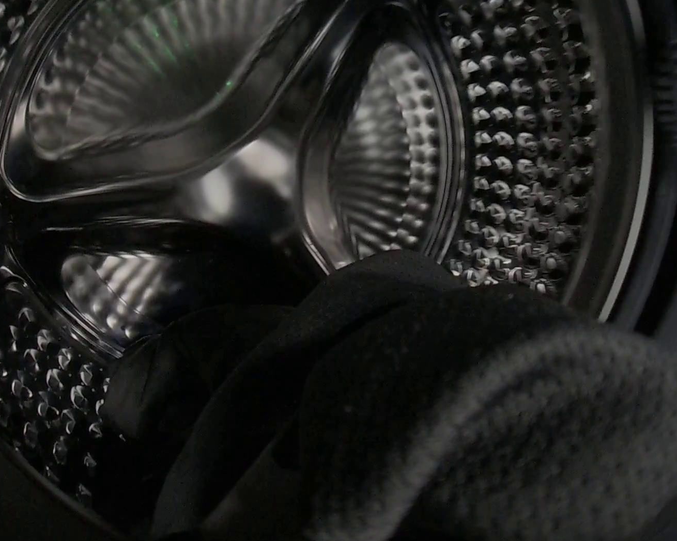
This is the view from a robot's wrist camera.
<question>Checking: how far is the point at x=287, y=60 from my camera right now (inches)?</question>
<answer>Estimated at 6.6 inches.</answer>
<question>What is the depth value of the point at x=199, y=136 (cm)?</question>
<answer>Estimated at 17.1 centimetres.</answer>
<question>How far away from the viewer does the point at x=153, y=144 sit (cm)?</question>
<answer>16.4 centimetres or so.</answer>
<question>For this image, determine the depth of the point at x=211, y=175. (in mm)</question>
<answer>Close to 188 millimetres.</answer>
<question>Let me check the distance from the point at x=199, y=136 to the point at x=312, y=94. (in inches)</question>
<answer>My estimate is 3.7 inches.</answer>
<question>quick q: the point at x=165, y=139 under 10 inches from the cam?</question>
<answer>Yep.</answer>
